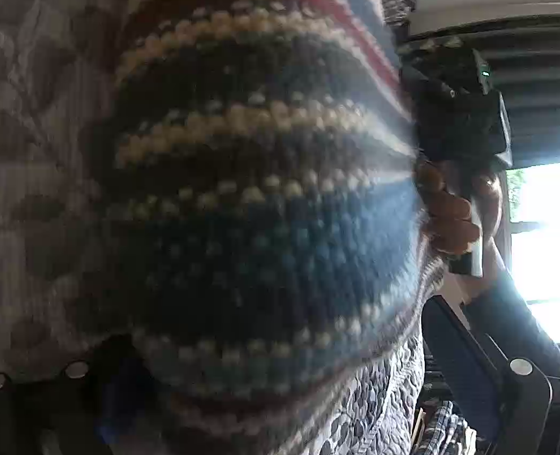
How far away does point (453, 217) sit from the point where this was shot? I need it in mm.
221mm
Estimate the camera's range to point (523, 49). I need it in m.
1.650m
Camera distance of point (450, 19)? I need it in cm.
191.4cm
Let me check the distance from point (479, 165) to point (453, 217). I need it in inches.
2.1in
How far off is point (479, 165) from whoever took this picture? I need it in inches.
9.0in
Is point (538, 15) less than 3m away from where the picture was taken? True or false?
true
